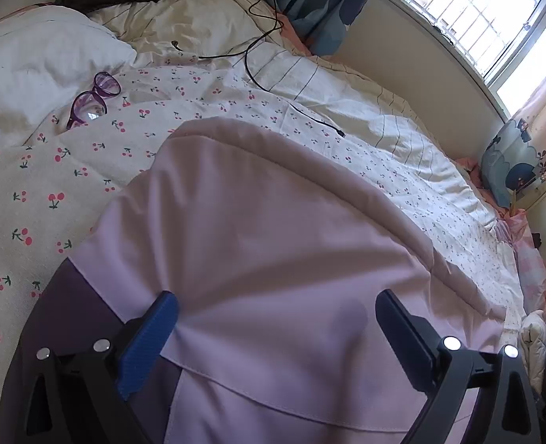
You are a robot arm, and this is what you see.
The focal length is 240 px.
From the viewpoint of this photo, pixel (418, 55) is 672 mm away.
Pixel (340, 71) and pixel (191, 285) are 828 mm apart.
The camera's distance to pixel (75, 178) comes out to 152 mm.
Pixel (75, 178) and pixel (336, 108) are 534 mm apart.
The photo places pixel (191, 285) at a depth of 127 mm.
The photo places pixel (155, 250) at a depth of 130 mm.
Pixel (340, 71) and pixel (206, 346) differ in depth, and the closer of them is pixel (206, 346).
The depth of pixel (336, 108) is 519 mm.
